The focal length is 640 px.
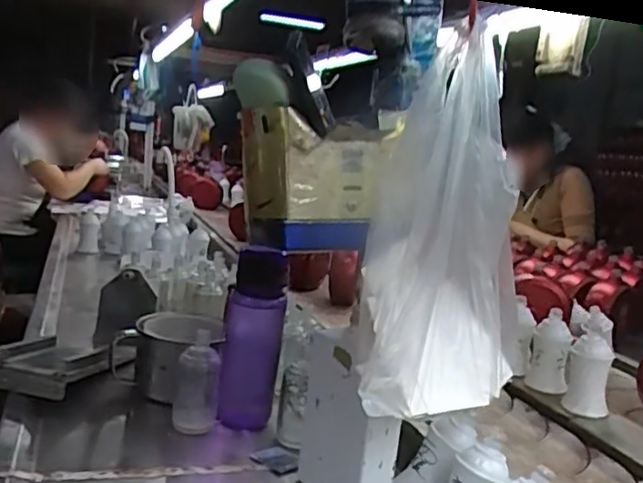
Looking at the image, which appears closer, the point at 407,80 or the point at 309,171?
the point at 309,171

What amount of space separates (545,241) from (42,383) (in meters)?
1.444

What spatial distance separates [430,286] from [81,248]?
1.478 meters

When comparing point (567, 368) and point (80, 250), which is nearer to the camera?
point (567, 368)

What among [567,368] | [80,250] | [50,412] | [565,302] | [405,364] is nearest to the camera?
[405,364]

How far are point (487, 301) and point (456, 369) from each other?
6.6 centimetres

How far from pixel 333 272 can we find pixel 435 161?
2.714ft

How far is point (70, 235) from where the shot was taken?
2.147 metres

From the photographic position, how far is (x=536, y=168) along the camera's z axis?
80.92 inches

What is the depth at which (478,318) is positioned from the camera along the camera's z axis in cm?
56.0

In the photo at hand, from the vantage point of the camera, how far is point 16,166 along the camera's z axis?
256.8 cm

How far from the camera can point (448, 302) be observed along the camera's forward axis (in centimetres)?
53.2

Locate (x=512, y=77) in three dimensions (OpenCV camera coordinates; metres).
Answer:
(0.521, -0.449, 1.751)

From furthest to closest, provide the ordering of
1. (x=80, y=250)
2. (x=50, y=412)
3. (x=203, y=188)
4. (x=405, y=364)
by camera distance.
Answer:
(x=203, y=188)
(x=80, y=250)
(x=50, y=412)
(x=405, y=364)

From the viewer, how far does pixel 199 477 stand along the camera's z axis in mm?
696

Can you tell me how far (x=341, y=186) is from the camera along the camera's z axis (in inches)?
24.49

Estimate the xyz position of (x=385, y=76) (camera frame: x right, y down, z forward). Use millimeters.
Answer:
(69, -177, 686)

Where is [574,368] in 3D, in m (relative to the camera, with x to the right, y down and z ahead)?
(0.350, 0.176, 0.888)

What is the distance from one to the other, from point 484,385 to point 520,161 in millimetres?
1520

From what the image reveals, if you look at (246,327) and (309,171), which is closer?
(309,171)

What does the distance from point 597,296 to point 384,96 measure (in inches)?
35.80

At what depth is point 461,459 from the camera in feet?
2.110

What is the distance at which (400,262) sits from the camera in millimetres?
545
